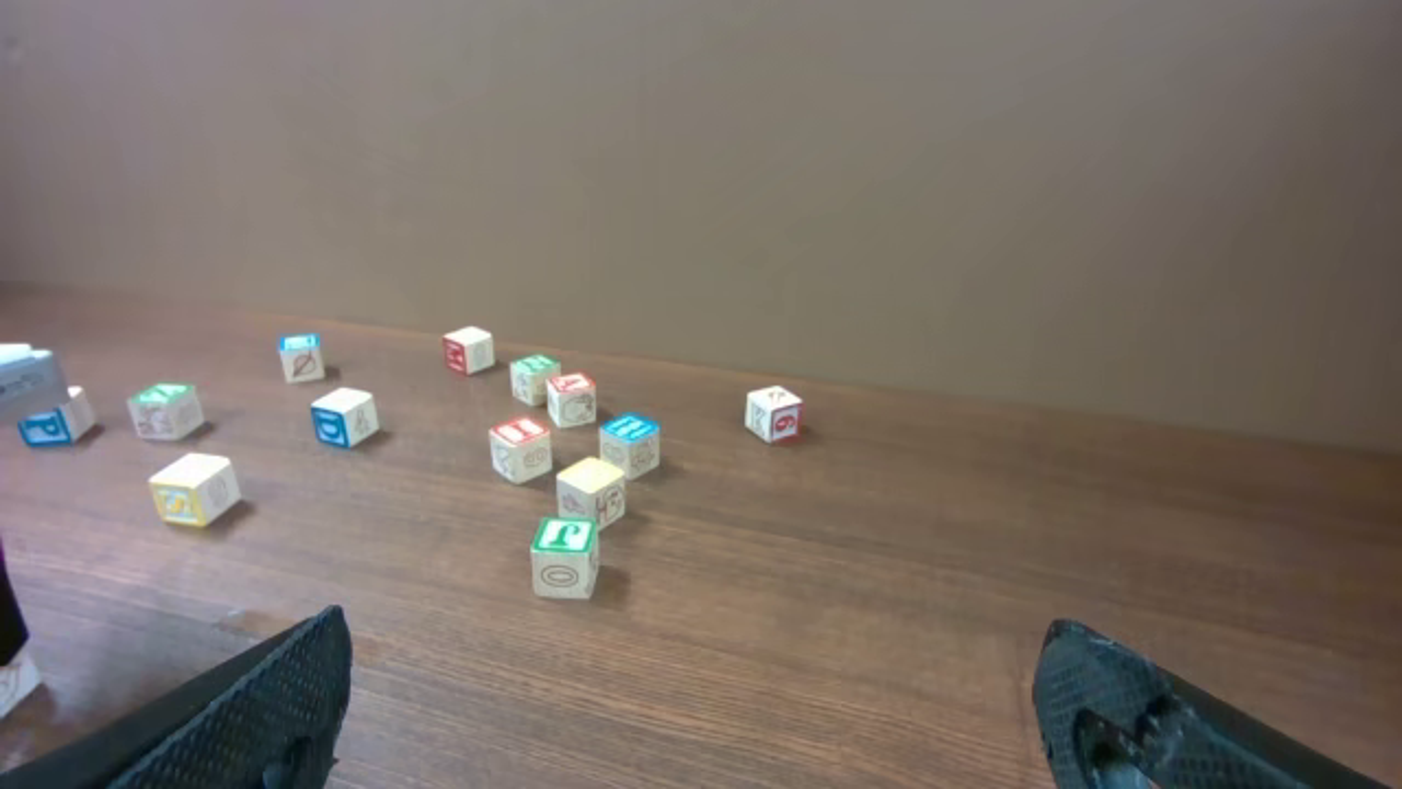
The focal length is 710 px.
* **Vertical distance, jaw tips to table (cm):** 18.3
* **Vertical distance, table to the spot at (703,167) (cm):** 17.4
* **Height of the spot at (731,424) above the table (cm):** 0.0
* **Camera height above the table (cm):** 25.5
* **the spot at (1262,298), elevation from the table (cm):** 11.1
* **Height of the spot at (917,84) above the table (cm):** 24.3
